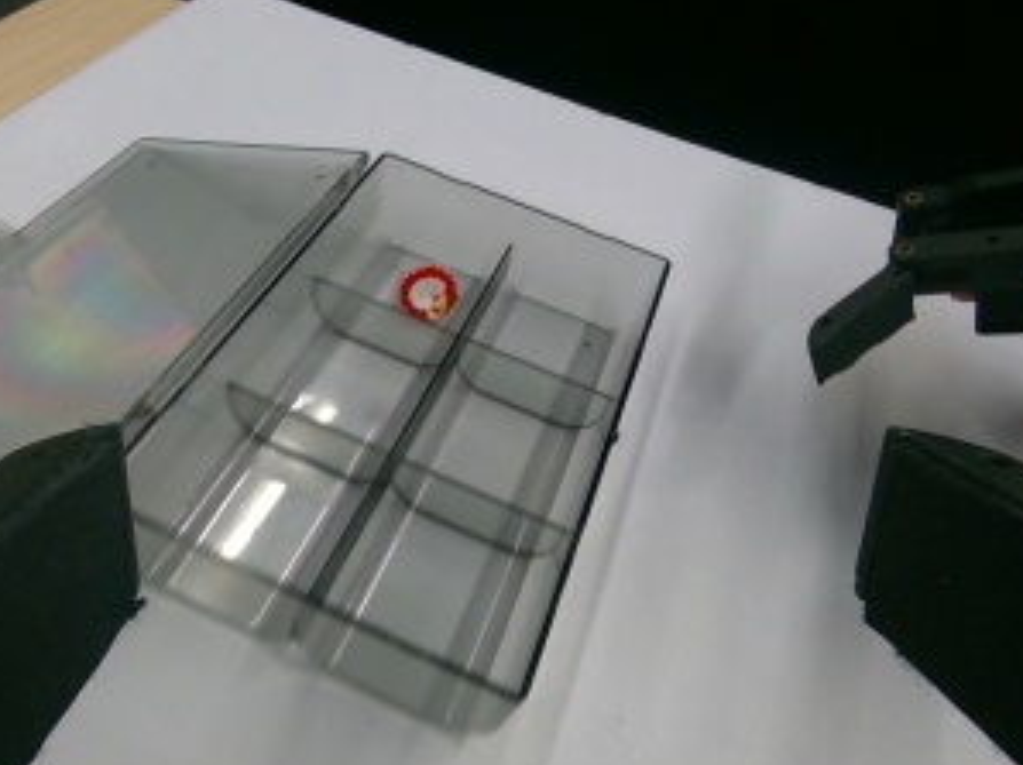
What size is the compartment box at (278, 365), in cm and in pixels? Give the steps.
Real size ≈ 25.1 cm
Edges: (8, 240), (587, 508)
Size in pixels = sqrt((587 - 8)^2 + (508 - 240)^2) = 638 px
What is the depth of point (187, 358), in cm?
22.7
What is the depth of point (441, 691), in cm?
19.3
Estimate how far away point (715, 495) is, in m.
0.277
